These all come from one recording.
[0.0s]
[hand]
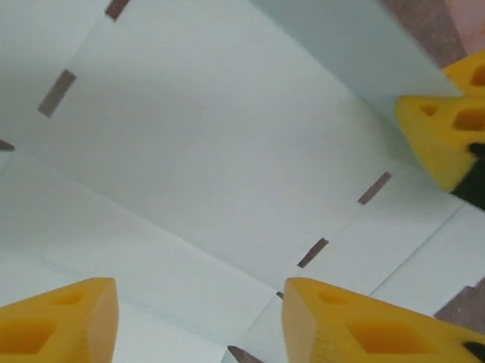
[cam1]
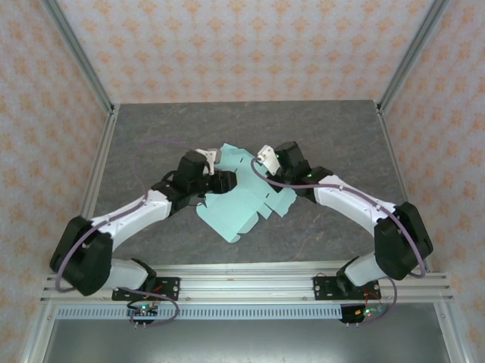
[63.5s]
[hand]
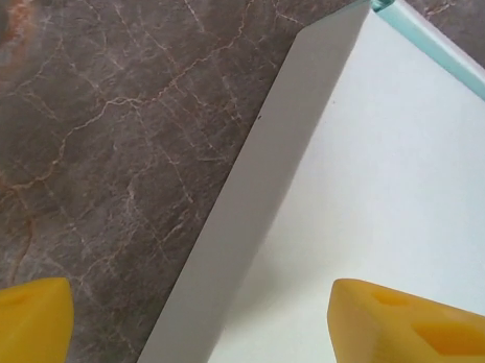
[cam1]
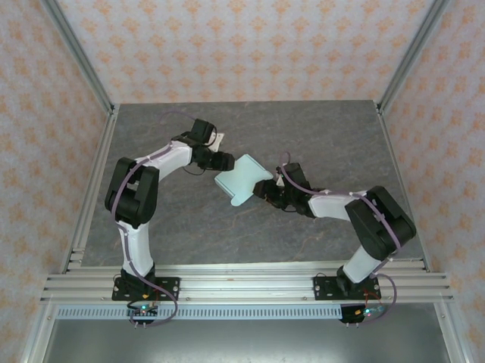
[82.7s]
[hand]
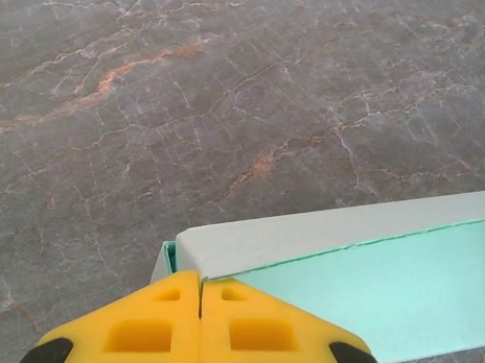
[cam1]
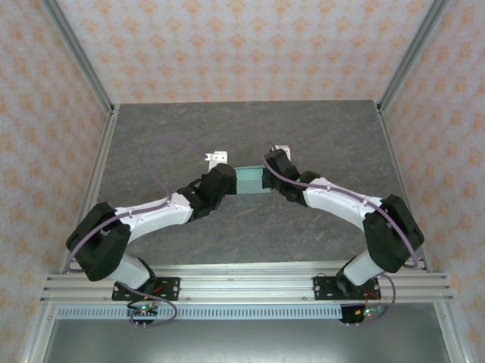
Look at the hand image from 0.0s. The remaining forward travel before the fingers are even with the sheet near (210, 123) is 9.3 centimetres.
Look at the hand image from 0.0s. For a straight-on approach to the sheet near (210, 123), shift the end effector 0.4 centimetres to the right and 0.4 centimetres up.
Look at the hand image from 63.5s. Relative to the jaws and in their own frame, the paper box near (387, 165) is 5.7 centimetres to the right, 1.2 centimetres up and 4.1 centimetres forward.
